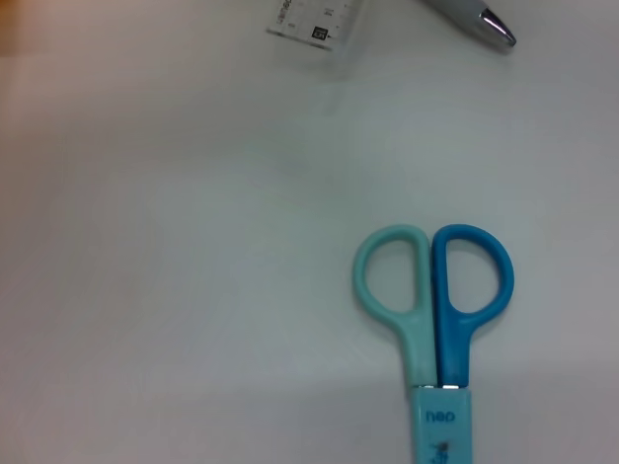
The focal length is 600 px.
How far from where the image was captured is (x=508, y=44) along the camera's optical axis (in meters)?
0.222

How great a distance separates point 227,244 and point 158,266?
0.026 meters

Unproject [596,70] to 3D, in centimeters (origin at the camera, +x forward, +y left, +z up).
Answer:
(22.5, -10.5, 5.9)

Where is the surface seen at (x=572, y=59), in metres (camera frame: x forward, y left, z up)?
(0.226, -0.097, 0.064)

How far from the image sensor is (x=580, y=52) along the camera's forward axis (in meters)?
0.227

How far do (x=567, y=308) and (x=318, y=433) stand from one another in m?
0.092

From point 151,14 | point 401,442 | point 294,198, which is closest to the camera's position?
point 401,442

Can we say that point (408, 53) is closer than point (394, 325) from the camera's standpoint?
No

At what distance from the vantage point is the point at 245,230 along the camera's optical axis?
21.5 centimetres

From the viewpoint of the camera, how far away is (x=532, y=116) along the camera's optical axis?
0.725 ft

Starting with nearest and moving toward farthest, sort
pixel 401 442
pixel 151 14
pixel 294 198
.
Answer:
1. pixel 401 442
2. pixel 294 198
3. pixel 151 14

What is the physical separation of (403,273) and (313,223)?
0.119 feet

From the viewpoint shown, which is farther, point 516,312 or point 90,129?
point 90,129

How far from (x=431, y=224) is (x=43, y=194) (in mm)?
142

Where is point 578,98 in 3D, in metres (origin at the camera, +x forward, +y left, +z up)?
(0.222, -0.097, 0.049)

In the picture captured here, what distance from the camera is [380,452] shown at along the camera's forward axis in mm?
192

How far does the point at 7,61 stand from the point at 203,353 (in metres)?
0.143

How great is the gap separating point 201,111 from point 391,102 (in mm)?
72

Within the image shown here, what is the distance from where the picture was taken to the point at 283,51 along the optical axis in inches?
9.24

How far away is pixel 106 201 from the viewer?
222 mm

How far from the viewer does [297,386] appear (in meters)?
0.199

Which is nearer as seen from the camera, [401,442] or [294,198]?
[401,442]

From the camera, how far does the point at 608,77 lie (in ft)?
0.734
